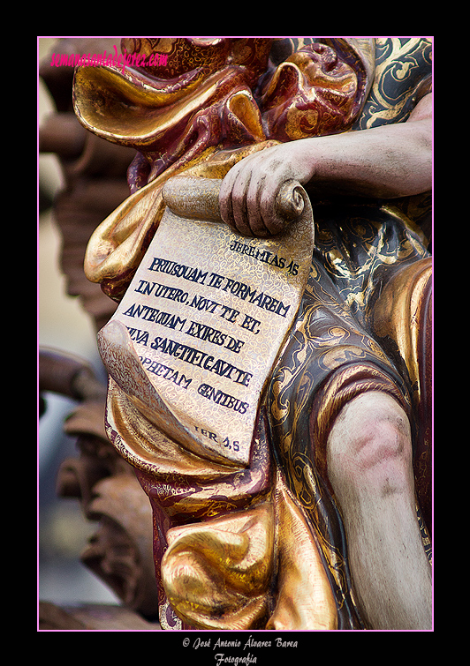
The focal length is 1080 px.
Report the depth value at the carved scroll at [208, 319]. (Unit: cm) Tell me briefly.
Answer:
Looking through the camera, the carved scroll at [208, 319] is about 76.1 centimetres away.
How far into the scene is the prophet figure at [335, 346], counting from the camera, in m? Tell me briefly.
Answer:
The distance from the camera to the prophet figure at [335, 346] is 0.748 metres.
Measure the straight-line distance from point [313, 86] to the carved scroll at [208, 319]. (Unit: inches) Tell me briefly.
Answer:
The distance of point [313, 86] from the carved scroll at [208, 319] is about 8.4 inches.
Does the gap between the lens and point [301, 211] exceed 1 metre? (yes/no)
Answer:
no
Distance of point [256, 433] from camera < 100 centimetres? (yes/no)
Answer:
yes
